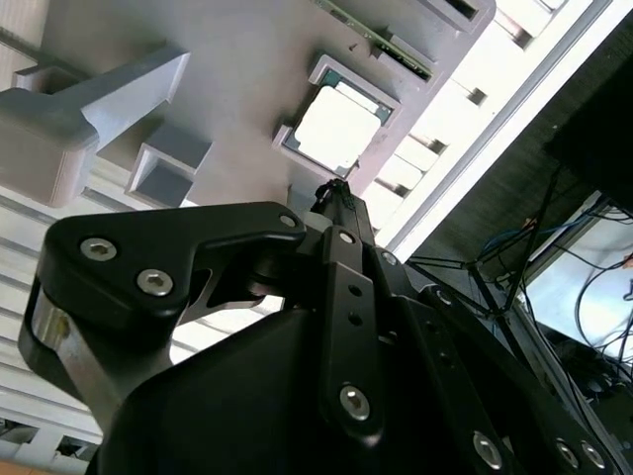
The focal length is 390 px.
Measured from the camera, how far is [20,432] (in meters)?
0.80

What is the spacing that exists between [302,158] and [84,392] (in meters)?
0.20

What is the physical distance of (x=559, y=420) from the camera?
0.09 metres

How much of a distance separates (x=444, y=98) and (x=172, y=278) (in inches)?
8.95

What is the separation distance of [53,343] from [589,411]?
1.20 metres

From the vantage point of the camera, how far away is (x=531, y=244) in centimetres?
107.2

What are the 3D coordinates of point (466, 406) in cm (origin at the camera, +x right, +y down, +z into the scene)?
(2.9, 3.3, 7.5)

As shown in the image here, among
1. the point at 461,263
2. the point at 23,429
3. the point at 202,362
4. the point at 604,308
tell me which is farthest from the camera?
the point at 604,308

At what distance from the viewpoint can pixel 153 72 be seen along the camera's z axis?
7.49 inches

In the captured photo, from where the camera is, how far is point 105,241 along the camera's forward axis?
0.08 metres

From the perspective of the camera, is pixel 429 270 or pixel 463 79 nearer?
pixel 463 79

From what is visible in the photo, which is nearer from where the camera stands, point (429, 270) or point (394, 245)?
point (394, 245)

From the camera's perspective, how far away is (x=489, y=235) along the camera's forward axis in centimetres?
131.6

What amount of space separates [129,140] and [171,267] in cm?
21.5

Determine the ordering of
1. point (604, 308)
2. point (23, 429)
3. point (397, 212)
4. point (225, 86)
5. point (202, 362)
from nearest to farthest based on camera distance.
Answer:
point (202, 362), point (225, 86), point (397, 212), point (23, 429), point (604, 308)

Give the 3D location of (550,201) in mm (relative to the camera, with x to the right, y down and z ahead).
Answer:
(738, -104, 1220)

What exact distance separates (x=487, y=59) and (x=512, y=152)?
1045 millimetres

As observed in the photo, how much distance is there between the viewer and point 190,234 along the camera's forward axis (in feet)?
0.30

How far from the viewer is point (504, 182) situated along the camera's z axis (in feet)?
3.97

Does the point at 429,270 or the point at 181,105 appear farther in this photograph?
the point at 429,270

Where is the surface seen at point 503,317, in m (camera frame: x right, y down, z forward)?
(0.492, 0.216, 1.016)

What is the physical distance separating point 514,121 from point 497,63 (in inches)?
1.61

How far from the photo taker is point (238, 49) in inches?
9.05
